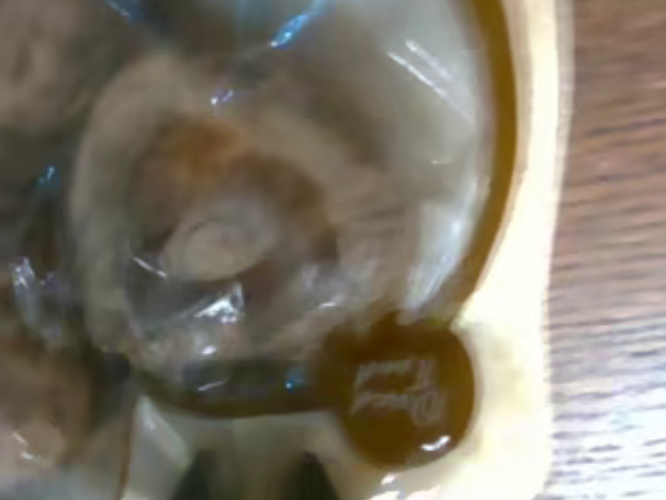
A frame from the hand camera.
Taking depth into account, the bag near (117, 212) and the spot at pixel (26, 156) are 17 millimetres apart.
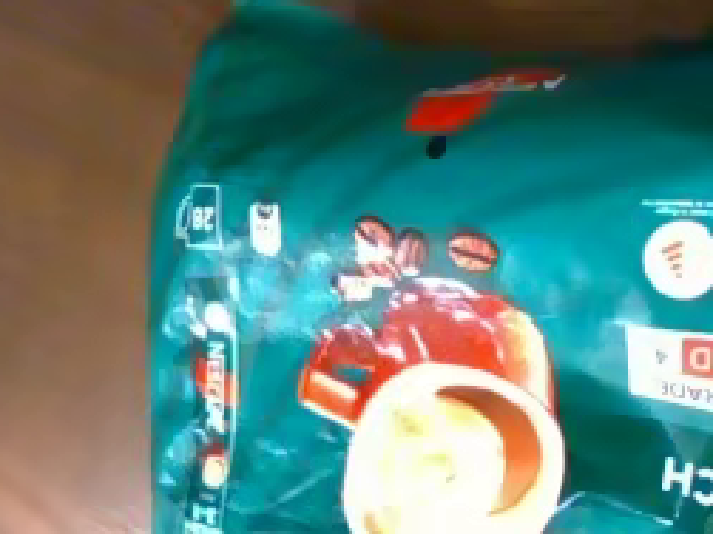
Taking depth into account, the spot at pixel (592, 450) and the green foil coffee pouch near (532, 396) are 17 millimetres apart.
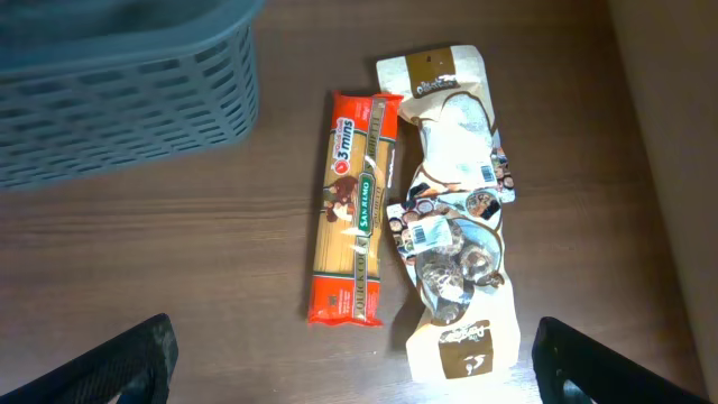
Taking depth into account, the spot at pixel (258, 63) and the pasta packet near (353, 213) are 256 millimetres apart.
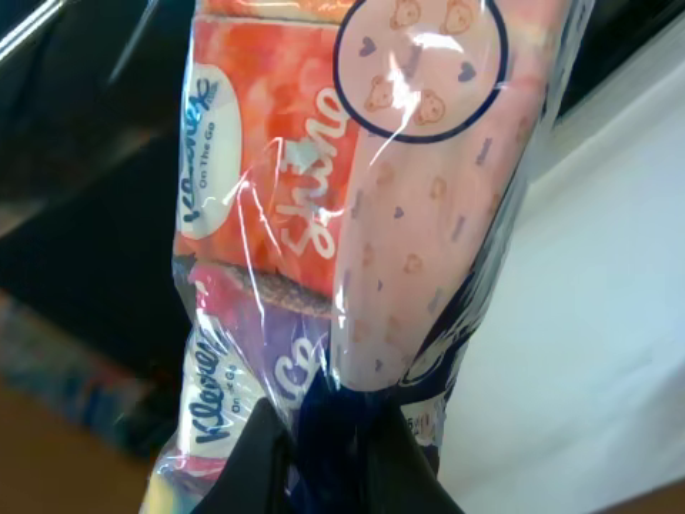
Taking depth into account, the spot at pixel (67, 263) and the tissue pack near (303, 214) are 511 millimetres apart.
